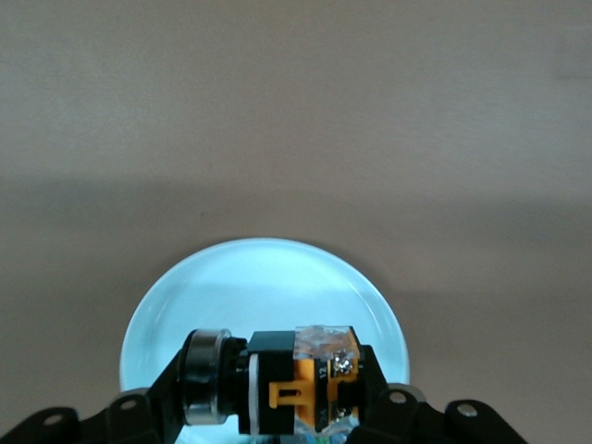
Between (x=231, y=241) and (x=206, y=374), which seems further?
(x=231, y=241)

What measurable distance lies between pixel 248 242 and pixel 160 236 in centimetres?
5.8

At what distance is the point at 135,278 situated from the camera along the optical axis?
0.232 meters

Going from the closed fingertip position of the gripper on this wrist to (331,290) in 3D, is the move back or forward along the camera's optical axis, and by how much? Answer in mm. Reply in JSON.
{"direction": "forward", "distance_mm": 67}

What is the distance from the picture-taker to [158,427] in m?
0.111

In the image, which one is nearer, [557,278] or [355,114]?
[355,114]

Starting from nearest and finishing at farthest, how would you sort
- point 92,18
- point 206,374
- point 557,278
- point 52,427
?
point 52,427 < point 206,374 < point 92,18 < point 557,278

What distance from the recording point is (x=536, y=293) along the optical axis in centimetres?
23.8

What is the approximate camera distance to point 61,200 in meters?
0.222

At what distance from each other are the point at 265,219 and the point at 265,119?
61mm

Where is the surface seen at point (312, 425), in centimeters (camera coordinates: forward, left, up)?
(12.0, -0.4, -6.7)

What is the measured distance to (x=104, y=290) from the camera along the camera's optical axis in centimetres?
23.3

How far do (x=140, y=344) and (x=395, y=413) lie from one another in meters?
0.178

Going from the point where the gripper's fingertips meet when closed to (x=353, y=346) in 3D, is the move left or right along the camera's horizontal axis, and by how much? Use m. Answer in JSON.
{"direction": "right", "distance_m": 0.031}

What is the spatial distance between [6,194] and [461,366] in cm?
31.8

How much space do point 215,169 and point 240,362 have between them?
0.421 ft

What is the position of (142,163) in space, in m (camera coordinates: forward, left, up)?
(0.219, 0.096, 0.039)

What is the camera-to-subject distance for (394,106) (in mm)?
216

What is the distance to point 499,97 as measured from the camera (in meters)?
0.216

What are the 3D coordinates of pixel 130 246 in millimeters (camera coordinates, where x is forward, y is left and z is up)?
(228, 107, -13)

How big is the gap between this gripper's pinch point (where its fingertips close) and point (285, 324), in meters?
0.071

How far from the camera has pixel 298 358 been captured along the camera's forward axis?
0.124 meters

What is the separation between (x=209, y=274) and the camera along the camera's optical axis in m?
0.228

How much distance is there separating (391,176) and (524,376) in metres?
0.172

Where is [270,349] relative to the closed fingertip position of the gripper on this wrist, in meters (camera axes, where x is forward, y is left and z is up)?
(-0.038, 0.000, 0.019)

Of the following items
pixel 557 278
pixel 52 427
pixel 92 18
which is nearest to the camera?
pixel 52 427
